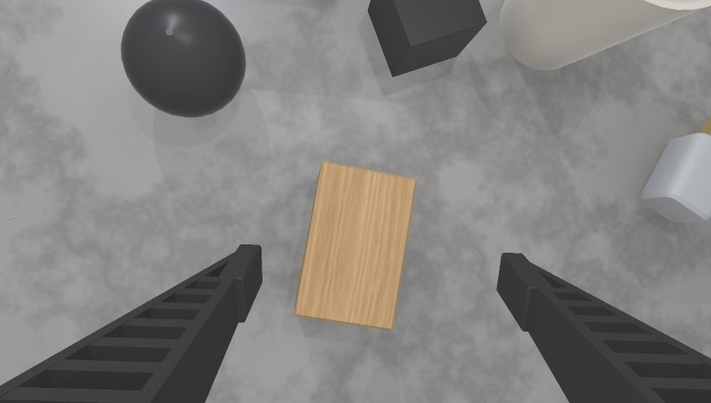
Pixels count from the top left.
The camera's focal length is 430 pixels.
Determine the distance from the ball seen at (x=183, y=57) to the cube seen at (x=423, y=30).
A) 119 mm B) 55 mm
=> A)
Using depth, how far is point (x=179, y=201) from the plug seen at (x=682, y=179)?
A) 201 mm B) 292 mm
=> B)
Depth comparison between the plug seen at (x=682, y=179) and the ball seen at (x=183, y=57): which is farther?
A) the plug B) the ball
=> A)
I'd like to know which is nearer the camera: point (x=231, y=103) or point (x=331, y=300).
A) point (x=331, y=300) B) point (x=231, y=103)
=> A)
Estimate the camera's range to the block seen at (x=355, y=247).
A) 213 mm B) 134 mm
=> A)
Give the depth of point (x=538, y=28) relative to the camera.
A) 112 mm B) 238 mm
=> B)
